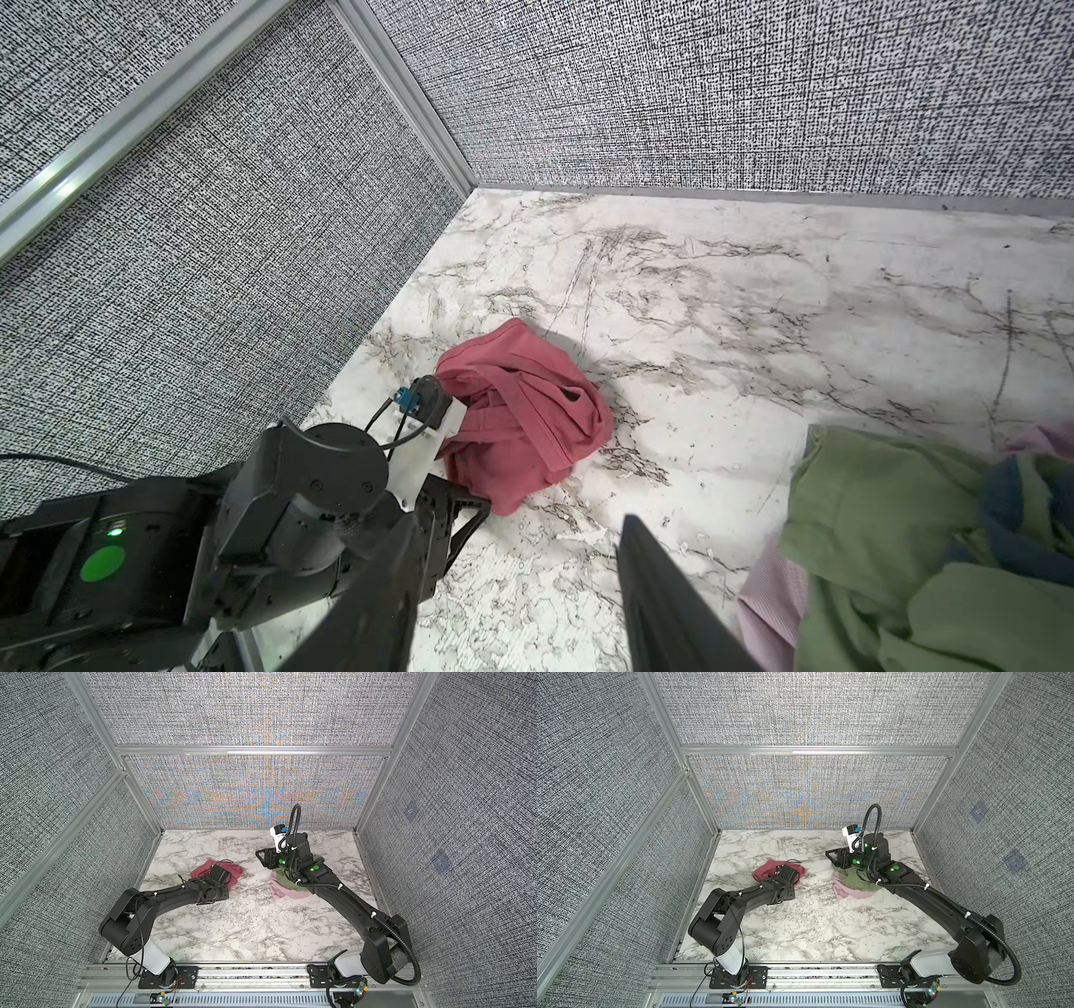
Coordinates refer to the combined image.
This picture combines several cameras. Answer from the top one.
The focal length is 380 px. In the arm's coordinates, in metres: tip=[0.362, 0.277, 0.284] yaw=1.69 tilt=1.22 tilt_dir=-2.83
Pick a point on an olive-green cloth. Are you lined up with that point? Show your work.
Olive-green cloth: pixel (871, 524)
Spot straight below the gripper: (683, 620)
Error right in the image ≈ 0.122 m
Error up in the image ≈ 0.033 m
Image right, in the arm's axes = (cos(yaw), sin(yaw)) = (cos(1.69), sin(1.69)) = (-0.119, 0.993)
Image up, in the arm's axes = (-sin(yaw), cos(yaw)) = (-0.993, -0.119)
Move = error right × image right + error up × image up = 0.122 × (-0.119, 0.993) + 0.033 × (-0.993, -0.119) = (-0.047, 0.117) m
New position = tip + move = (0.362, 0.277) + (-0.047, 0.117) = (0.315, 0.394) m
Length of the move = √((-0.047)² + 0.117²) = 0.126 m
Lined up (within 0.02 m)? 0.126 ≥ 0.02, so no
